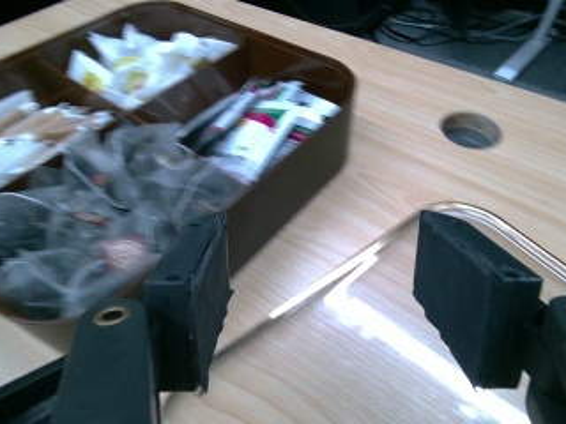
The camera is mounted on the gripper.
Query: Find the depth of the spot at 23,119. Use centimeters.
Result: The spot at 23,119 sits about 30.2 cm away.
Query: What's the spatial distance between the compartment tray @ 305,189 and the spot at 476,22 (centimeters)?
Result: 190.0 cm or so.
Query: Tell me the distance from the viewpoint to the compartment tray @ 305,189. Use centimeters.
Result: Roughly 26.1 cm.
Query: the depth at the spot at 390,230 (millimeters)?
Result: I'd estimate 261 mm.
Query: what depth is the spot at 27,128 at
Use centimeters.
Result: The depth is 29.2 cm.
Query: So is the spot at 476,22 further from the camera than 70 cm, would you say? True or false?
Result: True
